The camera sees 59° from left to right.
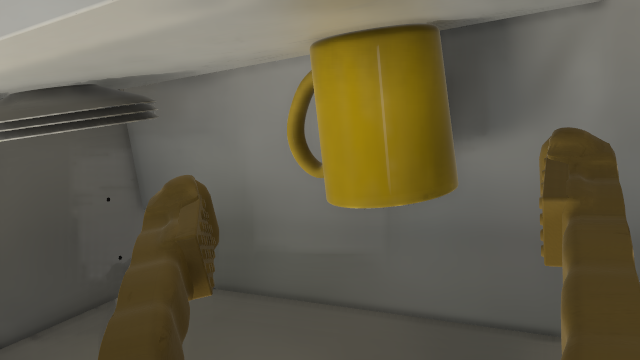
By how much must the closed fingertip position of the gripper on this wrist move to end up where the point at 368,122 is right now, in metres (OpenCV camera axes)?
(0.011, -0.034, 0.130)

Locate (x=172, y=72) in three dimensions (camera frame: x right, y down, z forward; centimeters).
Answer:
(-11.5, -8.4, 44.1)

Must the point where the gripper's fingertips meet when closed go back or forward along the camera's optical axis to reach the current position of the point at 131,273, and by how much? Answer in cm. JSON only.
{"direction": "back", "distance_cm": 4.3}

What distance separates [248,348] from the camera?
43.6cm

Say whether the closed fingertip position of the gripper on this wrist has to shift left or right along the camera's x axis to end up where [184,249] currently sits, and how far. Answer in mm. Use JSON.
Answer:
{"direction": "left", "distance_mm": 49}

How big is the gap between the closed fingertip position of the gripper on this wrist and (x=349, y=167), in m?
0.140

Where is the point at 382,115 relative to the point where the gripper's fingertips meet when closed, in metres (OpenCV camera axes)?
(0.018, -0.037, 0.128)

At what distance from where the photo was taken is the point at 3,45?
17.9 centimetres

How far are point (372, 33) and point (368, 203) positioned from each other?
0.091 meters

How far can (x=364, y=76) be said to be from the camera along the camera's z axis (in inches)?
11.77

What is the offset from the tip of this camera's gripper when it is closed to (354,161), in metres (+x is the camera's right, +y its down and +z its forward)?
(0.004, -0.013, 0.137)

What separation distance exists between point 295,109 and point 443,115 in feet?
0.338

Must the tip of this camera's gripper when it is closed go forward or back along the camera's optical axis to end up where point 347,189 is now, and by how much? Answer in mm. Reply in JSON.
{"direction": "forward", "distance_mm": 144}

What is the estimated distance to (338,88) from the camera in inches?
12.10

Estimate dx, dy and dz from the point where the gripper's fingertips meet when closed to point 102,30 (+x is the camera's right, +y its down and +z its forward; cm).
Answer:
(-8.3, -5.0, 0.4)

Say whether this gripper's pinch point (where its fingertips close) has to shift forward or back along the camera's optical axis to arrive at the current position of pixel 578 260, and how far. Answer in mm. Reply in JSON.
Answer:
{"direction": "back", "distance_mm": 67}

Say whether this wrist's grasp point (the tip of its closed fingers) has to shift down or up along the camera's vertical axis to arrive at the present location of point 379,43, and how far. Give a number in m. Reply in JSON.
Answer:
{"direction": "up", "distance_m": 0.074}

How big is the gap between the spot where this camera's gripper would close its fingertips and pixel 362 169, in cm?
13.6

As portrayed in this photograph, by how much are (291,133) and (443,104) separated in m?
0.109

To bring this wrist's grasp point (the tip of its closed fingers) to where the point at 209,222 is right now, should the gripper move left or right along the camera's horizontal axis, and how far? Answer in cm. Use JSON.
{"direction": "left", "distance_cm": 4.9}
